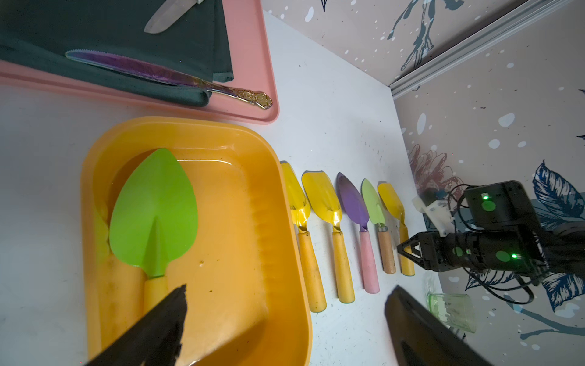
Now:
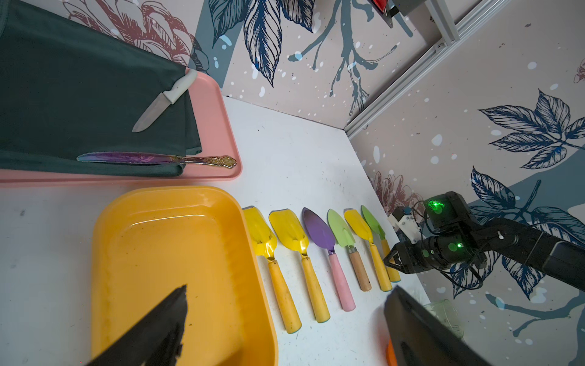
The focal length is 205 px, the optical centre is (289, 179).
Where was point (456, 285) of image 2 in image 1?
[473, 279]
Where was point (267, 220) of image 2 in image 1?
[300, 182]
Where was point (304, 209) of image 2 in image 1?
[339, 175]
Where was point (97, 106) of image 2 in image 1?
out of view
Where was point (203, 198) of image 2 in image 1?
[231, 142]
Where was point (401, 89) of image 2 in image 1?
[479, 45]
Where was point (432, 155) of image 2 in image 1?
[493, 137]
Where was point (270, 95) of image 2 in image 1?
[317, 22]
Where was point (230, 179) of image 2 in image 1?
[264, 123]
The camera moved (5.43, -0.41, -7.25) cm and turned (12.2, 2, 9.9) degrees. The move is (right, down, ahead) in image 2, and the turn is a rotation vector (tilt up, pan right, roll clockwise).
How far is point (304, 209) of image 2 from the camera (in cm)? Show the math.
Match in image 1: (339, 175)
Lens distortion: small
With the camera's turn undone = (339, 175) rotated by (-12.2, -2, -9.9) degrees = (334, 211)
Parallax in x = 334 - 304 = 30 px
Pixels from centre = 334 - 289 = 45 px
Depth = (focal length · move right - pixels from centre · move ahead) / parallax = (205 · 5.43 - 45 · (-7.25)) / 30 = (1113.15 - (-326.25)) / 30 = 1439.4 / 30 = 48.0 cm
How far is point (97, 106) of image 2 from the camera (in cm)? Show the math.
Match in image 1: out of view, so can't triangulate
Estimated depth ≈ 30.5 cm
